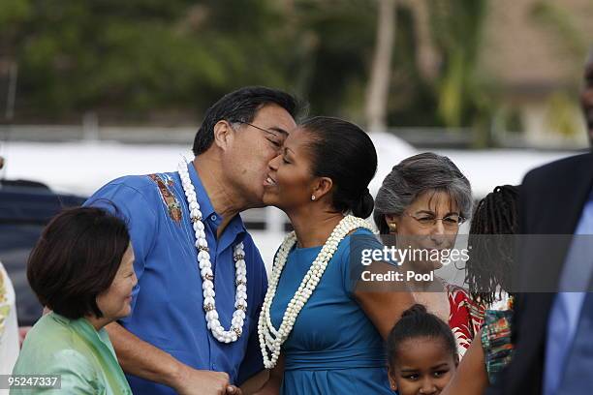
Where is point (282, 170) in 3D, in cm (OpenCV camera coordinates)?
(-5, -9, 713)

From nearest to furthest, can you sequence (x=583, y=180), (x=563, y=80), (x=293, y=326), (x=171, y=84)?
(x=583, y=180), (x=293, y=326), (x=171, y=84), (x=563, y=80)

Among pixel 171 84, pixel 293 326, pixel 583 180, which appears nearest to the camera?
pixel 583 180

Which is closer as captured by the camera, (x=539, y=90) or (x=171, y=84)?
(x=171, y=84)

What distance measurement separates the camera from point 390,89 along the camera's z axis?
52.8 meters

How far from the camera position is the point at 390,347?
6.53 metres

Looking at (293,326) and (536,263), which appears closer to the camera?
(536,263)

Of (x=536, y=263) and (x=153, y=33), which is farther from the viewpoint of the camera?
(x=153, y=33)

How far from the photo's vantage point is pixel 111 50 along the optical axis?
1763 inches

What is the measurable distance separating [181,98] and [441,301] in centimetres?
3859

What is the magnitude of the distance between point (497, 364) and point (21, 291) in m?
5.57

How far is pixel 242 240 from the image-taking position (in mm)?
7845

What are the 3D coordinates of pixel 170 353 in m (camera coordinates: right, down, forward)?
(-0.40, 0.50, 7.03)

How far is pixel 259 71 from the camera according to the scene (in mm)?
45855

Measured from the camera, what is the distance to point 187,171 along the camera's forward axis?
768 cm

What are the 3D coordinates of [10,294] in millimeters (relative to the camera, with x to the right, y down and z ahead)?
(-879, 299, 6767)

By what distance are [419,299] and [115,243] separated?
50.3 inches

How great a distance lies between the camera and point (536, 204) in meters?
4.79

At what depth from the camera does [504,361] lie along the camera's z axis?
5.16 m

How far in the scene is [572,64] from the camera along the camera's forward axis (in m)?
56.8

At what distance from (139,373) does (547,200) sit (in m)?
2.32

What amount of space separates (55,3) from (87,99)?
2.11 metres

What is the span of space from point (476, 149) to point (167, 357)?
2606 centimetres
